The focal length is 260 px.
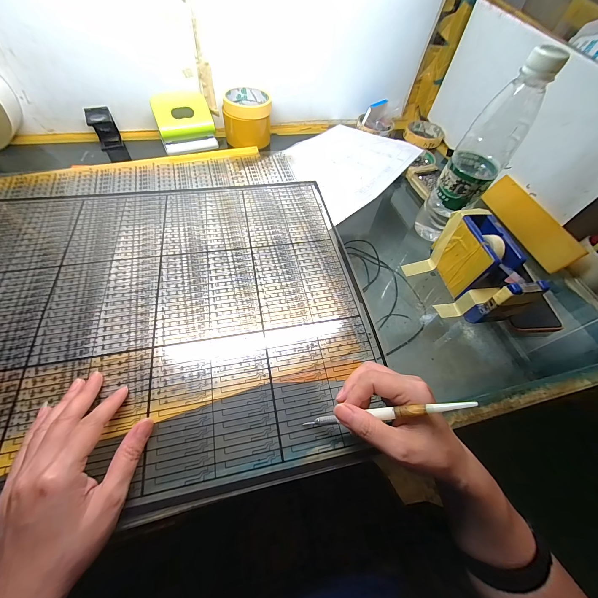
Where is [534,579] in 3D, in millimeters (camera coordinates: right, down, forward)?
(210, 250, 235)

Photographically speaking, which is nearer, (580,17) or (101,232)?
(101,232)

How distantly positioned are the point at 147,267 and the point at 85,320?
0.094 m

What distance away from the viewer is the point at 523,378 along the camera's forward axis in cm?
48.7

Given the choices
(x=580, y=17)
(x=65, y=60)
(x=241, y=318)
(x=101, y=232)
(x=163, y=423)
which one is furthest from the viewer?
(x=580, y=17)

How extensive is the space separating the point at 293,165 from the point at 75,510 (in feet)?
1.795

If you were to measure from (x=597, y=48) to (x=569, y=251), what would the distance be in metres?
0.325

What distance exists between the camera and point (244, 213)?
16.72 inches

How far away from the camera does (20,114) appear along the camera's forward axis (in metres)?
0.475

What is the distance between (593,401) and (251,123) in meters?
1.614

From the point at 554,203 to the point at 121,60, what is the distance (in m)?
0.766

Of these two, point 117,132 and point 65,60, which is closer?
point 65,60

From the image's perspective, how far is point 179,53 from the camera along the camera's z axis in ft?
1.516

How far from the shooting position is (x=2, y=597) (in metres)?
0.169

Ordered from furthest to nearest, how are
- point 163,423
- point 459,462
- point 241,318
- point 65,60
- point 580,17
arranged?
1. point 580,17
2. point 65,60
3. point 241,318
4. point 163,423
5. point 459,462

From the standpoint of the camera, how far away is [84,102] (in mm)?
484

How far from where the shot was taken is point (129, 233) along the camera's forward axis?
0.382 meters

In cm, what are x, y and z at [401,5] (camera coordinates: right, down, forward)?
(19.0, -54.5, 48.9)

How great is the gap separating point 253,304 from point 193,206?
0.702 ft

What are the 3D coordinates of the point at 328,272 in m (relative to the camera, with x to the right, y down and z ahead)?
(0.042, -0.037, 0.368)

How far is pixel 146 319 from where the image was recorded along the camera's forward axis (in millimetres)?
309

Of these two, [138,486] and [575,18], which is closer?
[138,486]

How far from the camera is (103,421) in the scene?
22.6cm
